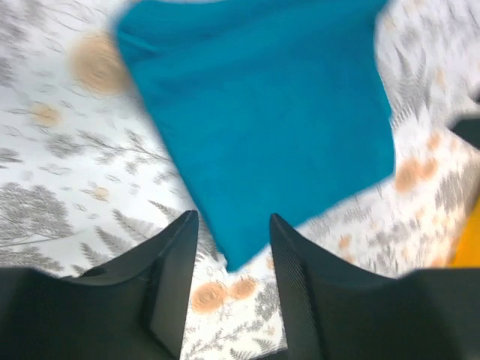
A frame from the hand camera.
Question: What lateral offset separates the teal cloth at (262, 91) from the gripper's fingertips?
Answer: From here, 2.3 centimeters to the right.

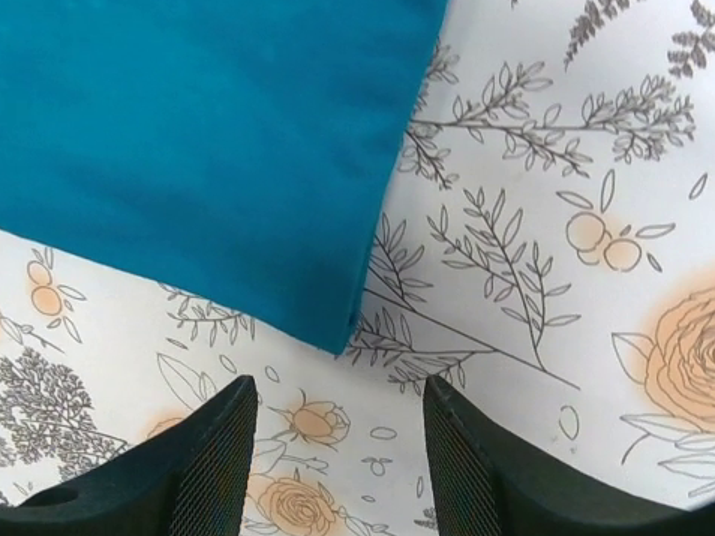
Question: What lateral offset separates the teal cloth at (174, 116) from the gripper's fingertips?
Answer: From here, 4.5 centimeters to the left.

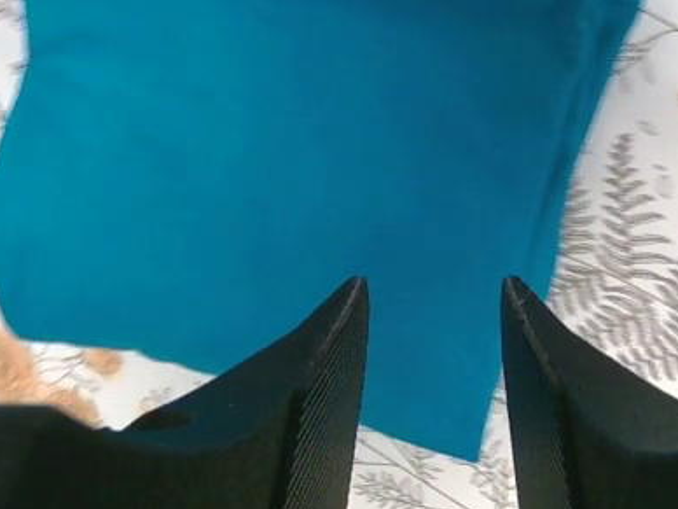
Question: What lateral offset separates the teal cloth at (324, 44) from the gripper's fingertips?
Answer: From here, 3.9 centimeters to the left.

